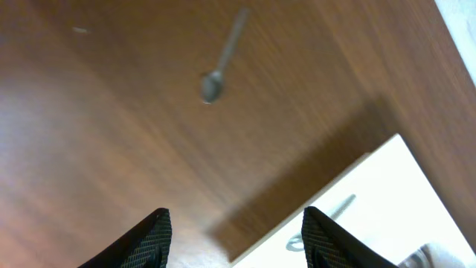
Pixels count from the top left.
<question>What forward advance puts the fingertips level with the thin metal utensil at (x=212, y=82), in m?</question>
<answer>0.246 m.</answer>
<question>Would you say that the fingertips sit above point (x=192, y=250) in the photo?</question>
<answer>Yes.</answer>
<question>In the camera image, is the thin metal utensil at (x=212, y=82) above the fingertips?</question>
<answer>Yes.</answer>
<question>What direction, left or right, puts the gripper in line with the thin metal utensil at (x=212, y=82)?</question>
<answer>Left.</answer>
